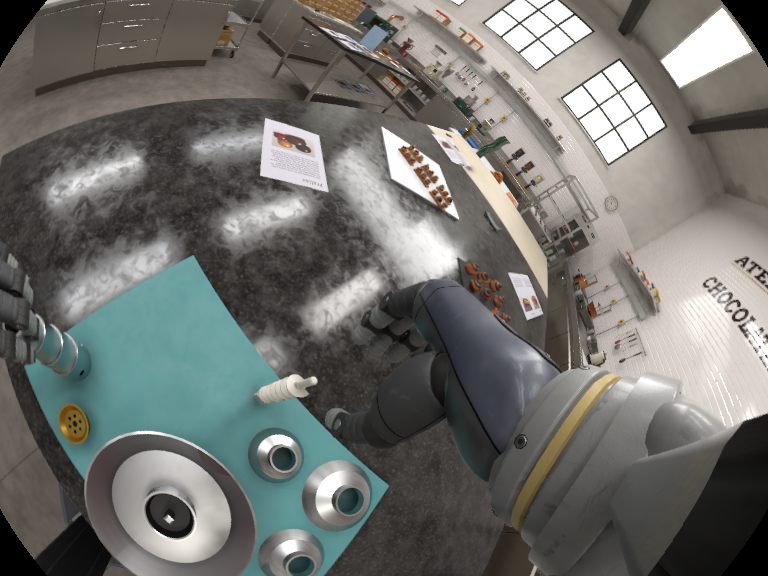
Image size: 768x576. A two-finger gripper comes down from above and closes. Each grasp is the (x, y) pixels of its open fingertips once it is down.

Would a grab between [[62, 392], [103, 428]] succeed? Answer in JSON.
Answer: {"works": false, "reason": "slips"}

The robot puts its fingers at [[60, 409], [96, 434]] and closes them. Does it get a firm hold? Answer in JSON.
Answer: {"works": true}

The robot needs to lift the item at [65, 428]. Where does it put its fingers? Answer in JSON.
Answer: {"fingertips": [[73, 397], [83, 450]]}

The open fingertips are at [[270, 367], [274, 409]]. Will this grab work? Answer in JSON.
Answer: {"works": false, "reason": "misses"}

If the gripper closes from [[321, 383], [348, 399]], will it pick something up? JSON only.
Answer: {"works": false, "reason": "misses"}

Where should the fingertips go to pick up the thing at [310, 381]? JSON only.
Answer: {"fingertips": [[283, 378], [317, 390]]}

